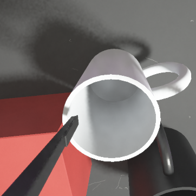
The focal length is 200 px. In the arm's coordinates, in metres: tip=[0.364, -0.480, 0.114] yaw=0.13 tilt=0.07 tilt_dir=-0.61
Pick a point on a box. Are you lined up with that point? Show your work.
Box: pixel (1, 155)
Where the gripper would land: (133, 72)
Error right in the image ≈ -0.112 m
Error up in the image ≈ -0.041 m
Image right, in the arm's axes = (cos(yaw), sin(yaw)) = (cos(0.13), sin(0.13)) = (0.992, 0.130)
Image up, in the arm's axes = (-sin(yaw), cos(yaw)) = (-0.130, 0.992)
Move = error right · image right + error up · image up = -0.112 · (0.992, 0.130) + (-0.041) · (-0.130, 0.992) = (-0.106, -0.055) m
Target = tip + move = (0.364, -0.480) + (-0.106, -0.055) = (0.258, -0.535) m
Length of the move = √((-0.106)² + (-0.055)²) = 0.119 m
Lined up (within 0.02 m)? 0.119 ≥ 0.02, so no
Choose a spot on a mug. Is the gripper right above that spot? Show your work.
Mug: pixel (119, 105)
Where the gripper would land: (133, 72)
Error right in the image ≈ -0.018 m
Error up in the image ≈ -0.035 m
Image right, in the arm's axes = (cos(yaw), sin(yaw)) = (cos(0.13), sin(0.13)) = (0.992, 0.130)
Image up, in the arm's axes = (-sin(yaw), cos(yaw)) = (-0.130, 0.992)
Move = error right · image right + error up · image up = -0.018 · (0.992, 0.130) + (-0.035) · (-0.130, 0.992) = (-0.013, -0.037) m
Target = tip + move = (0.364, -0.480) + (-0.013, -0.037) = (0.351, -0.517) m
Length of the move = √((-0.013)² + (-0.037)²) = 0.039 m
Lined up (within 0.02 m)? 0.039 ≥ 0.02, so no
